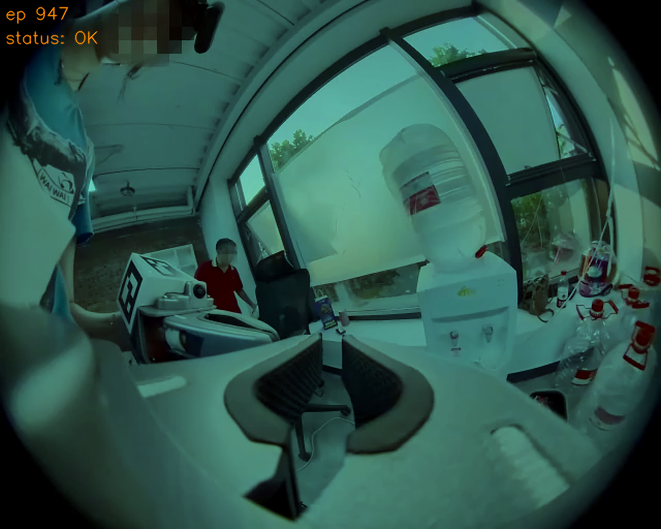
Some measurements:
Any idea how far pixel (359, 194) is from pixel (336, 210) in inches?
roughly 9.2 inches
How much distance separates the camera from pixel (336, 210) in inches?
Around 47.9 inches.
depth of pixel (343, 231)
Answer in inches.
That's 48.6 inches.
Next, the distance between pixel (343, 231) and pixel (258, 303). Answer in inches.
approx 35.3 inches
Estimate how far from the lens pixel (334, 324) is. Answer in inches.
That's 52.5 inches.
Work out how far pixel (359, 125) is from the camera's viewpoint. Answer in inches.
Close to 35.8 inches.
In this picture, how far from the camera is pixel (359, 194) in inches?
Maybe 42.2 inches.
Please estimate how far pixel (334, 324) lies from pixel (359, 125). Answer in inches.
They're about 63.8 inches apart.
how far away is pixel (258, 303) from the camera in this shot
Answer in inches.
Pixel (258, 303) sits about 46.4 inches away.
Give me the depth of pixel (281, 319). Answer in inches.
Somewhere near 40.9 inches.
